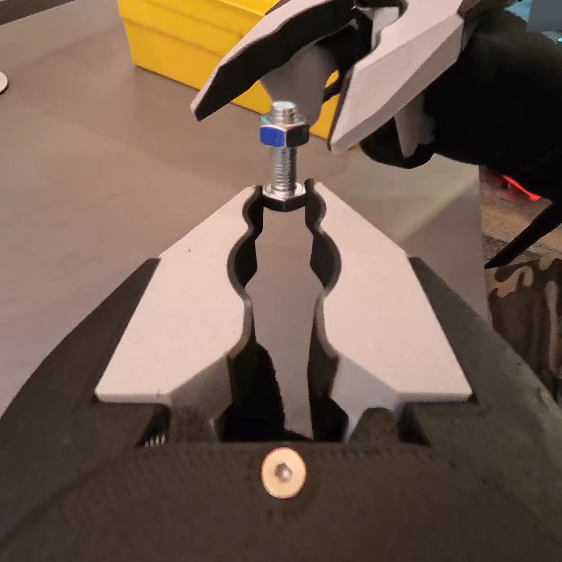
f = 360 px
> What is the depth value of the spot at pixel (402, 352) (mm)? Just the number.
73
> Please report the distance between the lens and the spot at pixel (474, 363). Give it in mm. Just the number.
71
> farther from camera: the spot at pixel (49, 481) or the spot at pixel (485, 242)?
spot at pixel (485, 242)
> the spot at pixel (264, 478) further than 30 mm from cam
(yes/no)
Yes
